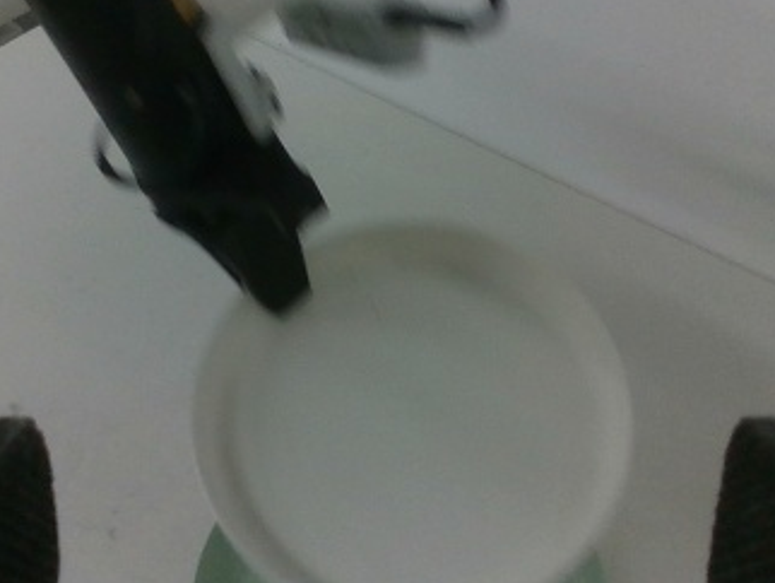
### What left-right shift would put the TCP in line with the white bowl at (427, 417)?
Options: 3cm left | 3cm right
3cm right

